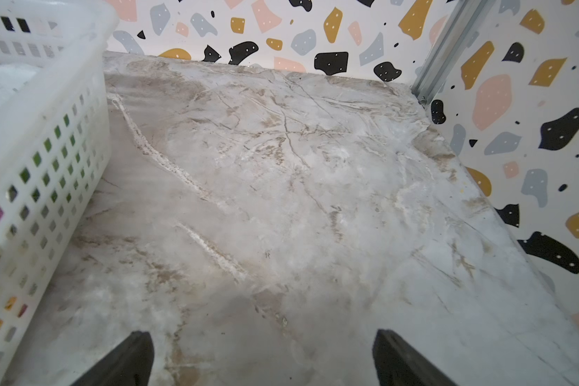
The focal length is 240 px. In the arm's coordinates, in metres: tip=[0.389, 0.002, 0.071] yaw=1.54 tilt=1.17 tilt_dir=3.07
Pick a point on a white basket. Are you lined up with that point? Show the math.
White basket: at (16, 179)
Going straight down, the gripper lands at: (257, 368)
Error right in the image ≈ -0.109 m
Error up in the image ≈ 0.049 m
Image right, in the arm's axes = (cos(yaw), sin(yaw)) = (cos(1.54), sin(1.54)) = (0.031, 1.000)
Image up, in the arm's axes = (-sin(yaw), cos(yaw)) = (-1.000, 0.031)
Move = error right × image right + error up × image up = -0.109 × (0.031, 1.000) + 0.049 × (-1.000, 0.031) = (-0.052, -0.107) m
Goal = tip + move = (0.389, 0.002) + (-0.052, -0.107) = (0.337, -0.105) m
Length of the move = √((-0.052)² + (-0.107)²) = 0.119 m
Lined up (within 0.02 m)? 0.119 ≥ 0.02, so no
